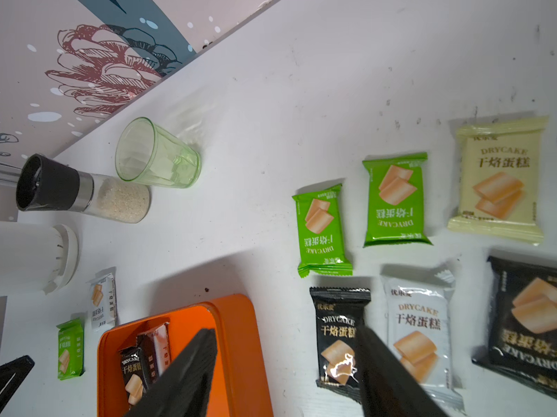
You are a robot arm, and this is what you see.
- For this image, determine the depth of the box near (237, 343). Answer in cm. Tell me briefly.
- Estimated at 22.2 cm.
- For this image, determine the depth of the surface at (410, 187). Answer in cm. Tell me briefly.
- Estimated at 19.8 cm.
- For this image, determine the depth of the surface at (64, 111). Answer in cm. Tell me briefly.
- Estimated at 47.7 cm.
- For this image, determine the depth of the surface at (96, 186). Answer in cm. Tell me briefly.
- Estimated at 30.9 cm.
- For this image, determine the depth of the surface at (448, 217). Answer in cm. Tell me briefly.
- Estimated at 19.5 cm.
- For this image, determine the depth of the surface at (319, 177). Answer in cm. Tell me briefly.
- Estimated at 25.1 cm.
- I'd like to know the distance between the box near (237, 343) and the surface at (319, 177). Answer in cm. Tell me briefly.
- roughly 17.3 cm
- Depth reading at the surface at (71, 398) (cm)? Answer in a sentence.
- That's 37.7 cm.
